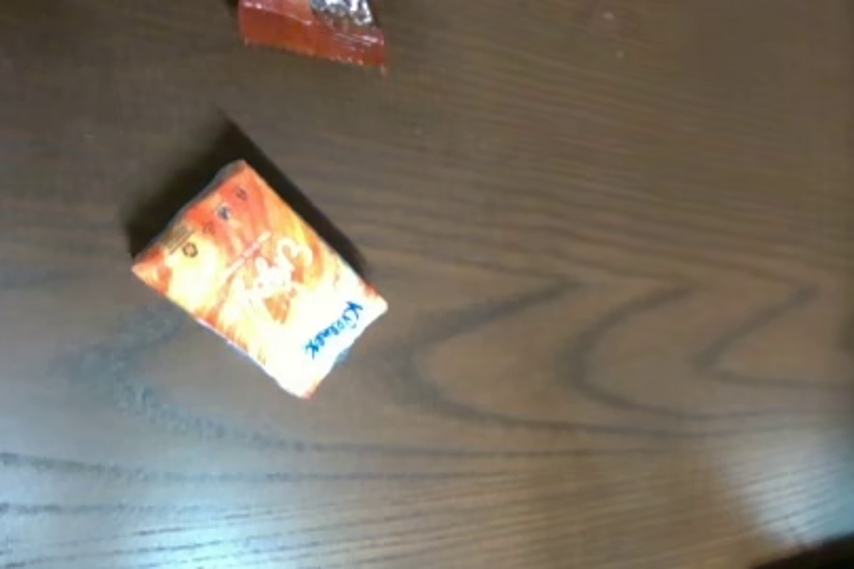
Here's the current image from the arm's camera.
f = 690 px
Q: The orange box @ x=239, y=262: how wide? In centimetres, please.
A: 4.8 cm
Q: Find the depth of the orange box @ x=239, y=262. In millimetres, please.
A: 233 mm
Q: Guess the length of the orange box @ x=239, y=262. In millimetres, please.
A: 72 mm
